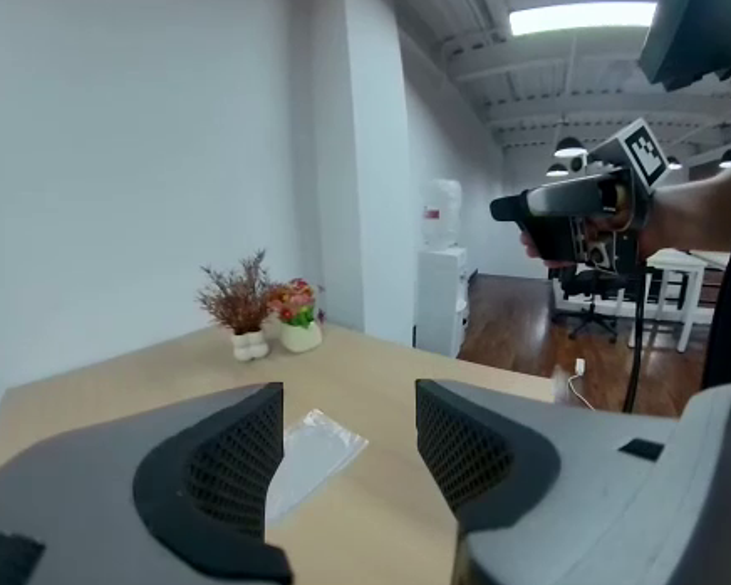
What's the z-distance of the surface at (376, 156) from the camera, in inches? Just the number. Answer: 45.1
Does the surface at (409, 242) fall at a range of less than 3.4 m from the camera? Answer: Yes
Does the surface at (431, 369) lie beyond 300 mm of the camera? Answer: Yes
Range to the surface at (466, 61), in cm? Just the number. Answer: 227.6
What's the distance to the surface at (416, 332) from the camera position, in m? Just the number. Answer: 1.905
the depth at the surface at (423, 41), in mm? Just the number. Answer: 1874
